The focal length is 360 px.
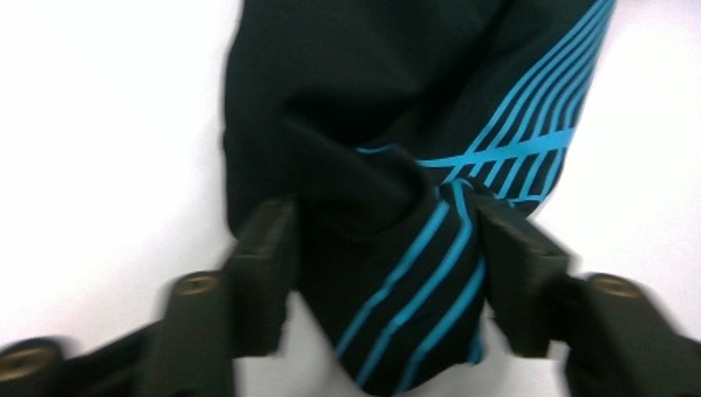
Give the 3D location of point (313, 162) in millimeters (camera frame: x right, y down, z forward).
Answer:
(-9, -9, 87)

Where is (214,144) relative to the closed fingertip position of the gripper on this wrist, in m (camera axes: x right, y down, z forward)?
(-0.063, -0.028, 0.026)

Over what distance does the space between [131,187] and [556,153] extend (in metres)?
0.146

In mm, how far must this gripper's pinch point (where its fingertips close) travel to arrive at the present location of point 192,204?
70

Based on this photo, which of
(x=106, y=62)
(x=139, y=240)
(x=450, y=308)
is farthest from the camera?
(x=106, y=62)

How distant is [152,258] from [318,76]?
0.293 ft

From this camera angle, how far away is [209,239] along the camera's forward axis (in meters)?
0.124

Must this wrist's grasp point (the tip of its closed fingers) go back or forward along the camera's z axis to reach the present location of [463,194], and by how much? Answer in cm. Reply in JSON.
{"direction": "back", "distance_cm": 2.3}

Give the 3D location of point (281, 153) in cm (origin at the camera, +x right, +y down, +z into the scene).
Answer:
(-1.7, -1.1, 8.9)

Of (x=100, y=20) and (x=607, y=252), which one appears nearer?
(x=607, y=252)

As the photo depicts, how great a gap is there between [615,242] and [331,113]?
100 mm

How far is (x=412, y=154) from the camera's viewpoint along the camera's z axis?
10.2 cm

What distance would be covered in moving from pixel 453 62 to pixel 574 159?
0.064 m

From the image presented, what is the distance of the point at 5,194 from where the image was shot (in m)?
0.132

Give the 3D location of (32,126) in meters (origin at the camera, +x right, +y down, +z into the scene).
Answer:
(-0.128, -0.029, 0.143)

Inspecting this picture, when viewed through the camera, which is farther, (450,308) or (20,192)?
(20,192)

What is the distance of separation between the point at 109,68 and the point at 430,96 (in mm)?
139

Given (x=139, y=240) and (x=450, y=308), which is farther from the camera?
(x=139, y=240)

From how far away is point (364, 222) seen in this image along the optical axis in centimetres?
8.8

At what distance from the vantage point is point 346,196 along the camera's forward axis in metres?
0.087

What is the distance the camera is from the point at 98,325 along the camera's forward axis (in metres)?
0.116

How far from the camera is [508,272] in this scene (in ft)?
0.240

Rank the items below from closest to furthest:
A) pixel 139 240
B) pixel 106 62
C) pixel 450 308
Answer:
pixel 450 308 < pixel 139 240 < pixel 106 62

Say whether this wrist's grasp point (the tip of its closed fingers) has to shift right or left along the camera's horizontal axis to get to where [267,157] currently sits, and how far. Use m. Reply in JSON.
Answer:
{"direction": "left", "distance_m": 0.031}

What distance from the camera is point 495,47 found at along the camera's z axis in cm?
10.1

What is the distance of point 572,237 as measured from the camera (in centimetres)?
11.5

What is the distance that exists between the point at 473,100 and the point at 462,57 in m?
0.014
